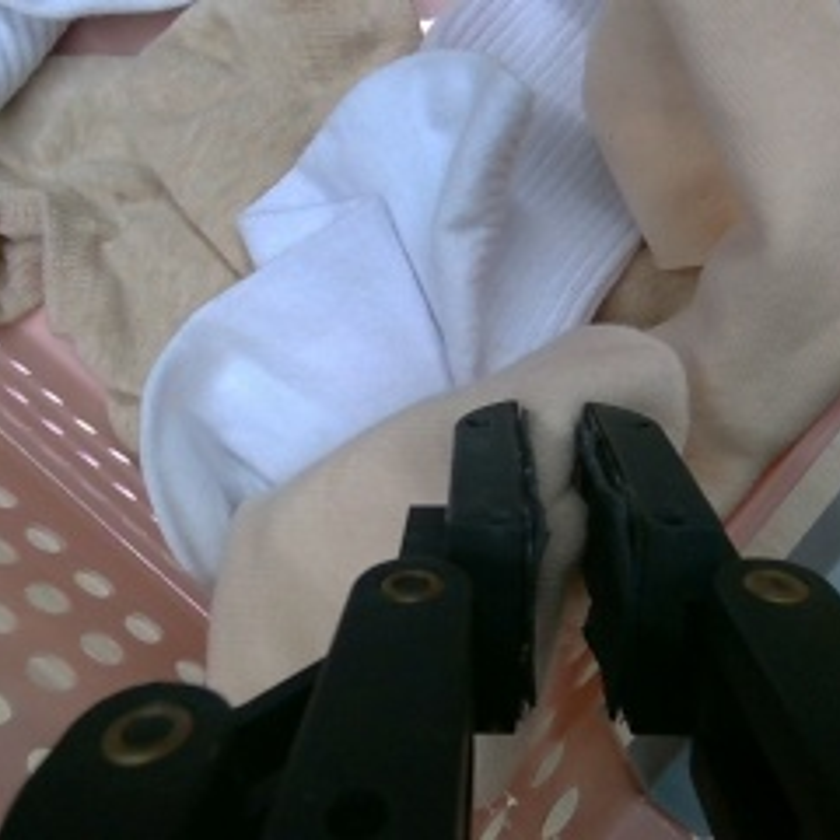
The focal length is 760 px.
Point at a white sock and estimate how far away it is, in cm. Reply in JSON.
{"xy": [309, 351], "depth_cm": 16.4}
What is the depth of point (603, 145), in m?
0.163
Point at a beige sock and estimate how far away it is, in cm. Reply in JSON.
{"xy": [824, 260], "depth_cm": 12.5}
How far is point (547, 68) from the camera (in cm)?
17.6
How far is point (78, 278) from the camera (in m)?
0.173
